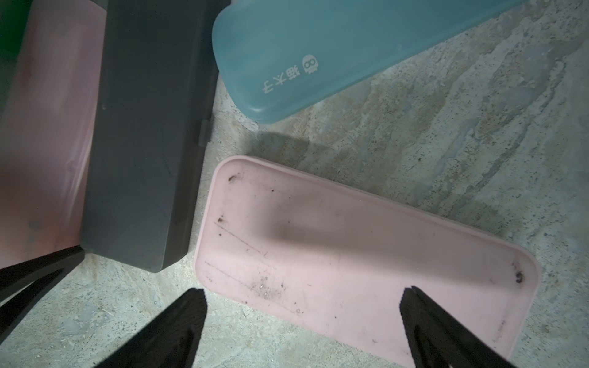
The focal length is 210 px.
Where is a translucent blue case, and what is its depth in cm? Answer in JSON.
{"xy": [318, 47], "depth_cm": 13.0}
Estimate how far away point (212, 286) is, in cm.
13.6
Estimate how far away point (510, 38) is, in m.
0.13
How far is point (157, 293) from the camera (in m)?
0.18
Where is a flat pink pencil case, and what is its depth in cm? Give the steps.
Pixel: (350, 254)
Endpoints: (203, 218), (522, 325)
Size in the image = √((522 - 203)² + (325 - 218)²) = 336 px
Actual size ≈ 19.5 cm
Distance = focal length · actual size / size in the image = 210 · 19.5 / 336 = 12.2 cm
